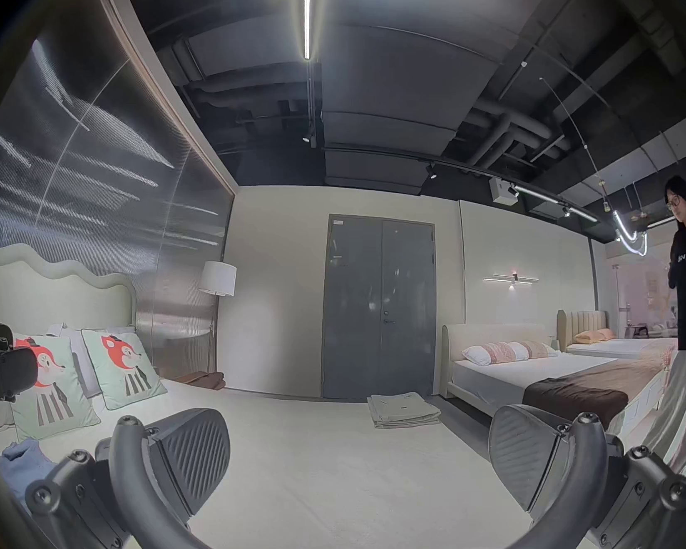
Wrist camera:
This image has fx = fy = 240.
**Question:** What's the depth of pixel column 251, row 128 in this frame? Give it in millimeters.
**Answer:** That's 3125mm.

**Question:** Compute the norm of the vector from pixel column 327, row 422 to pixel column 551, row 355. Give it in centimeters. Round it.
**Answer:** Estimated: 306cm.

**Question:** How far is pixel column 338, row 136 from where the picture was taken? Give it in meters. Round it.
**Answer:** Approximately 2.23m.

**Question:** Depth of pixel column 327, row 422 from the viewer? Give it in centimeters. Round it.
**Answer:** Pixel column 327, row 422 sits about 90cm away.

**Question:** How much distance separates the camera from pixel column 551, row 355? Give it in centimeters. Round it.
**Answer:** Maybe 214cm.

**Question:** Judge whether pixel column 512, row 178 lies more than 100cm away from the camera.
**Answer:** Yes.

